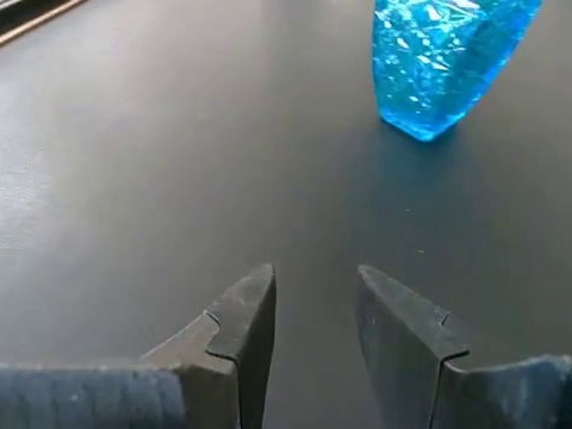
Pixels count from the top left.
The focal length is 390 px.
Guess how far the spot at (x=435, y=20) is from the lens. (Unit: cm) ~19.8 centimeters
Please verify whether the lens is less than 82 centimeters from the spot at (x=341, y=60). yes
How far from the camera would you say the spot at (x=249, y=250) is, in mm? ~204 millimeters
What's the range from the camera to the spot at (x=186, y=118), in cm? ~28.1 centimeters
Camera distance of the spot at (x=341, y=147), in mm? ~260 millimeters
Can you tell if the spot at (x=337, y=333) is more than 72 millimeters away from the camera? yes
